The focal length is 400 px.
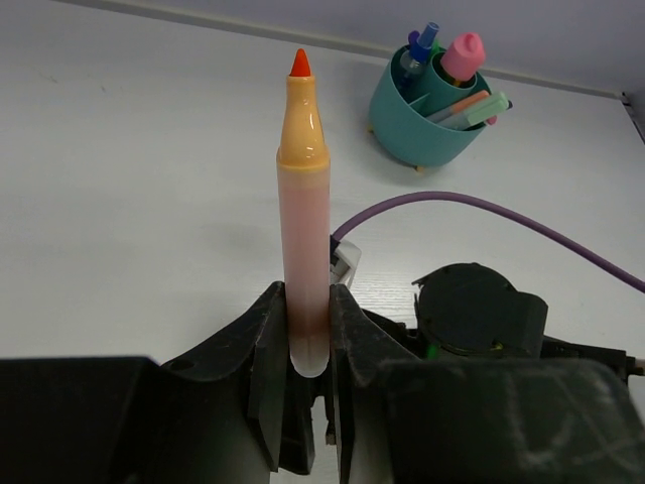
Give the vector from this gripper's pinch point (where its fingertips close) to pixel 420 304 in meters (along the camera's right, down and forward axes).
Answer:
(0.060, 0.016, 0.076)

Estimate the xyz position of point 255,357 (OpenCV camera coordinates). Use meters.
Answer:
(-0.014, 0.022, 0.080)

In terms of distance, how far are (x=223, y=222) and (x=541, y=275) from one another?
0.419 m

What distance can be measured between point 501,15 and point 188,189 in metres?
0.570

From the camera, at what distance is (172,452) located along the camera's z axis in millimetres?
37

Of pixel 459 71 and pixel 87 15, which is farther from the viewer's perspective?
pixel 87 15

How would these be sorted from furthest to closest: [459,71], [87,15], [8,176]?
[87,15], [459,71], [8,176]

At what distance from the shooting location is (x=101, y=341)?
1.145ft

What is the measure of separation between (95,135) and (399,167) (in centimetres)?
37.0

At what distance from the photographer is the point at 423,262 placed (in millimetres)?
482

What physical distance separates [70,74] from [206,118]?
160 millimetres

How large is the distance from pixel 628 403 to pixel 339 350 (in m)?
0.058

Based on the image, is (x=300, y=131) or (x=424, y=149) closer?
(x=300, y=131)

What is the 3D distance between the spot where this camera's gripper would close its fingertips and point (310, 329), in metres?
0.025

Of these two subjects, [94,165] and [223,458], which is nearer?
[223,458]

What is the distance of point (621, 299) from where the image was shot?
551 mm

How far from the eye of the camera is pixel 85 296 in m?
0.360

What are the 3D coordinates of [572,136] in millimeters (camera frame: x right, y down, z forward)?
(433, -194, 682)

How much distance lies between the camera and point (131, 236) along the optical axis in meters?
0.395

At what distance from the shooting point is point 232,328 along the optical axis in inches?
3.82

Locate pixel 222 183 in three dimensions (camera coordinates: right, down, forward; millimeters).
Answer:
(-118, -74, 449)

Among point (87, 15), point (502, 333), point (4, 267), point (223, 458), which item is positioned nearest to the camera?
point (223, 458)

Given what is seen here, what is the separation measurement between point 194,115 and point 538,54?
2.053 feet

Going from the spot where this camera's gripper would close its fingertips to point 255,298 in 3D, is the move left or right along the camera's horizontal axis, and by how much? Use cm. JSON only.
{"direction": "left", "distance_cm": 6.6}

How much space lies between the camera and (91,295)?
362mm

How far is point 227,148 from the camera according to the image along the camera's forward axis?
47.1cm

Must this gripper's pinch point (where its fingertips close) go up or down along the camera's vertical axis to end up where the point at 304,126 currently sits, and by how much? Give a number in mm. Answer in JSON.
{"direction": "up", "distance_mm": 46}
